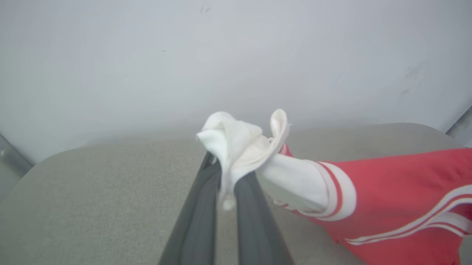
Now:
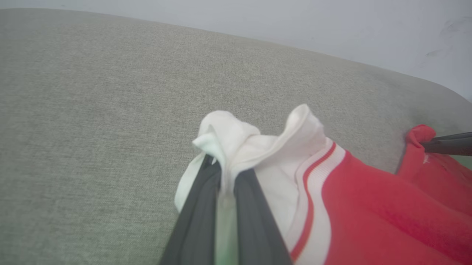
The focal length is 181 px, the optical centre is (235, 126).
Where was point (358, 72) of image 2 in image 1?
[340, 152]
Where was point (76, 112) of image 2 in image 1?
out of view
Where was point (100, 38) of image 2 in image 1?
[141, 185]
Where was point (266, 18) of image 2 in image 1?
[255, 106]
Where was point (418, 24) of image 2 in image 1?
[382, 79]
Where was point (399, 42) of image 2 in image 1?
[371, 94]
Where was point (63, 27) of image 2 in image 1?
[110, 179]
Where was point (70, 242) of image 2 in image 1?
out of view
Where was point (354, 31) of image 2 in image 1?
[330, 97]
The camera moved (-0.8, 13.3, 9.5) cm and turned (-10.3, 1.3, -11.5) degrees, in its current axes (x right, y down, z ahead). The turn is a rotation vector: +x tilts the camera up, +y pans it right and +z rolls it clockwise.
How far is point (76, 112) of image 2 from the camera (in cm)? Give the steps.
Same point in image 1: out of view, so can't triangulate
Depth by eye ≈ 15.5 cm
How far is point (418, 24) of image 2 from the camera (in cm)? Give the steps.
Same point in image 1: (382, 79)
Lens distortion: too large to triangulate
Depth by eye ≈ 49.8 cm
